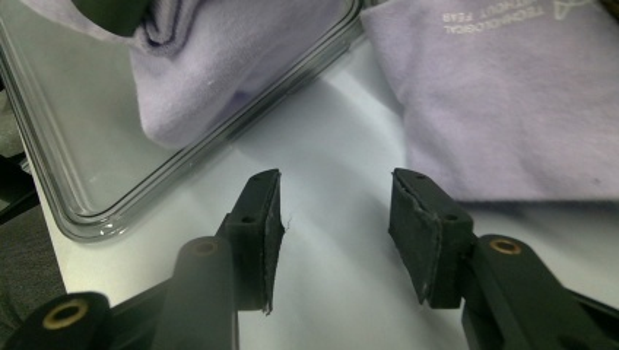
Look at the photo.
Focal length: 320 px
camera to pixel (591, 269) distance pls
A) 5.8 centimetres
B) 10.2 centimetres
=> B
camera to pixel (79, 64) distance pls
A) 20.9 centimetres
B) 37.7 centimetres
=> A
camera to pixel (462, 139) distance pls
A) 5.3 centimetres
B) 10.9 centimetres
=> B
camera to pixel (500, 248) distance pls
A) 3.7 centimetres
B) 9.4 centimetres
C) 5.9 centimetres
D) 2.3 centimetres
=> C
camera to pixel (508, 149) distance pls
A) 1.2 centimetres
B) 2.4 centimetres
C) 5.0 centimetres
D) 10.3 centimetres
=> D
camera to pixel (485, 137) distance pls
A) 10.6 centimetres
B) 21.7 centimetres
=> A
